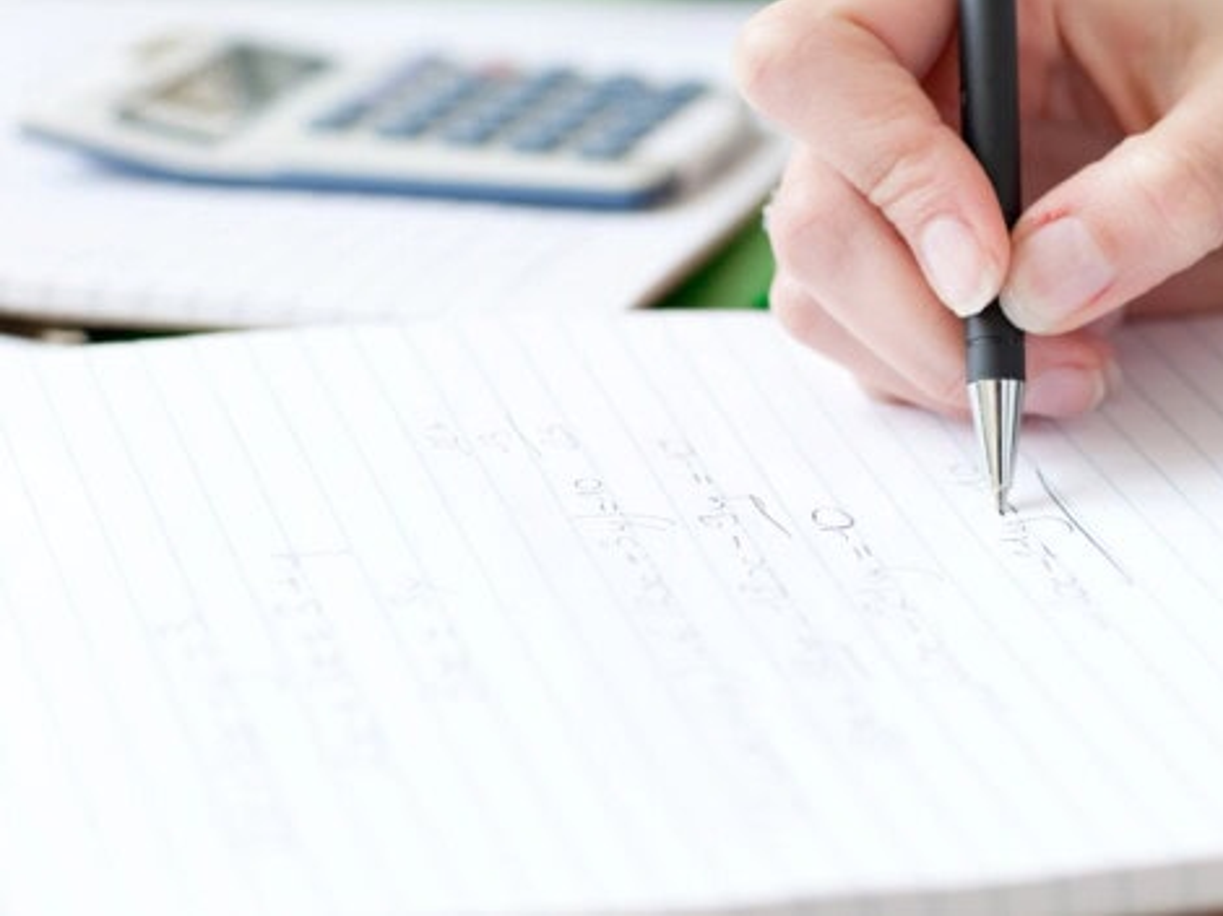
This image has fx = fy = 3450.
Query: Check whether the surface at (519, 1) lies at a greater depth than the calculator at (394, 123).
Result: Yep
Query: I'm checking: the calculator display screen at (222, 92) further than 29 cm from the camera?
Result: Yep
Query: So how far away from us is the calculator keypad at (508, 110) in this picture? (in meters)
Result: About 0.647 m
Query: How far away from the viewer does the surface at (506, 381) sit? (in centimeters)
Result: About 54.2 cm
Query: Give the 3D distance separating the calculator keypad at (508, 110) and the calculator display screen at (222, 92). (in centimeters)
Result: About 6.0 cm
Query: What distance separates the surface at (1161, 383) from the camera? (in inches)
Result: About 21.6 in
